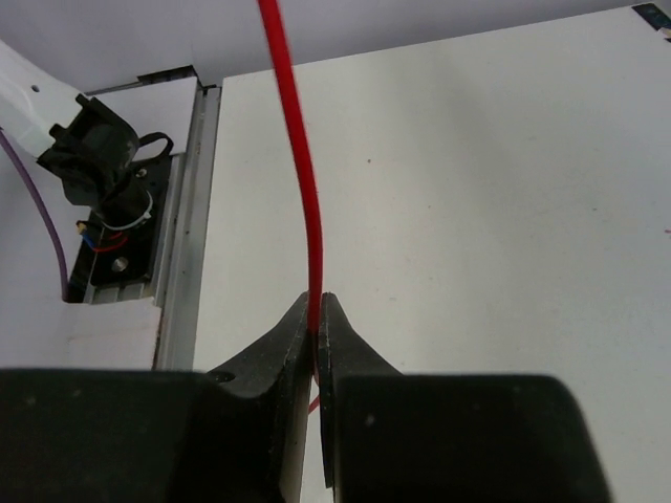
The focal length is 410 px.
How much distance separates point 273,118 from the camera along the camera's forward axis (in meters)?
0.596

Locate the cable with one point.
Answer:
(300, 169)

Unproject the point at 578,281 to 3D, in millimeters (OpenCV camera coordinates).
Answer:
(236, 23, 396)

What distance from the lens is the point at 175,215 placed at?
526 millimetres

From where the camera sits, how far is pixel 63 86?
1.288 ft

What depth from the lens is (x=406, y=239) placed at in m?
0.450

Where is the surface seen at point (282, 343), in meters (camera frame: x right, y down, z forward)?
(-0.012, 0.020, 0.095)

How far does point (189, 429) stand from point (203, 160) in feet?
1.944

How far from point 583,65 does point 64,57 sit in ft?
2.607

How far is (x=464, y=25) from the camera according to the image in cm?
67.4

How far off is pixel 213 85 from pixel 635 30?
66.5 cm

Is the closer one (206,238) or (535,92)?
(206,238)

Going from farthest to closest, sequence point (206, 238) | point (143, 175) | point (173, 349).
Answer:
point (143, 175), point (206, 238), point (173, 349)

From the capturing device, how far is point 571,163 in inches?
18.87

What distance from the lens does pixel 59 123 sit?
1.259 ft

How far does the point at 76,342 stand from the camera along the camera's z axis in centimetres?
43.0

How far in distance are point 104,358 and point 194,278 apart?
0.121 meters

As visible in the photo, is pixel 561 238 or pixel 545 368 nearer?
pixel 545 368
